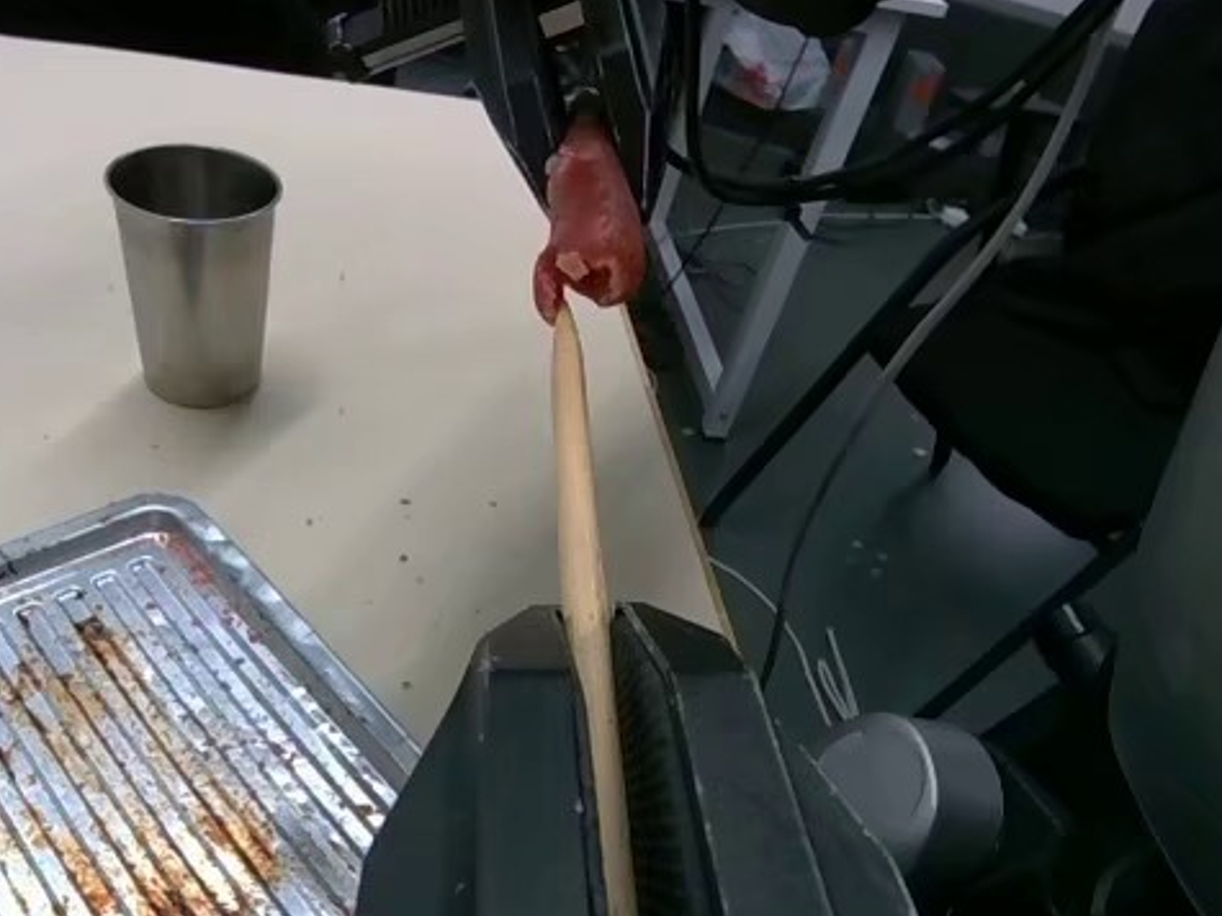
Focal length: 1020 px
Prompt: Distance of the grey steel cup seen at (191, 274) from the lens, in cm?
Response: 35.6 cm

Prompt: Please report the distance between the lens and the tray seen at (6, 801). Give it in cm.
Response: 25.2 cm

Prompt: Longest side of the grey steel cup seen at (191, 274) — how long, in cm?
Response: 10.1 cm

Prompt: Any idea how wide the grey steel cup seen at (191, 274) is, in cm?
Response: 5.0 cm

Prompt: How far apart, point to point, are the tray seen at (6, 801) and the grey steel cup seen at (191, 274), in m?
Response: 0.193 m

